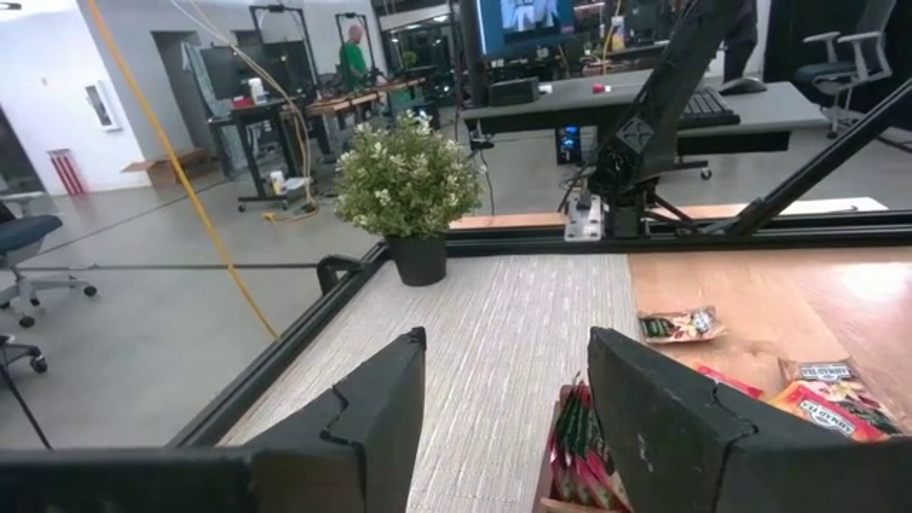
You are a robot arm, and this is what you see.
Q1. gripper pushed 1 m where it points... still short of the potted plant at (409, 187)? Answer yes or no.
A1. No

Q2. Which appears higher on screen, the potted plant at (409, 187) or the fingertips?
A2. The potted plant at (409, 187)

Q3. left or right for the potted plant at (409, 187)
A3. Left!

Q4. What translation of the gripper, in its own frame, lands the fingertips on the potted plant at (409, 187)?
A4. Left: 0.069 m / down: 0.047 m / forward: 0.432 m

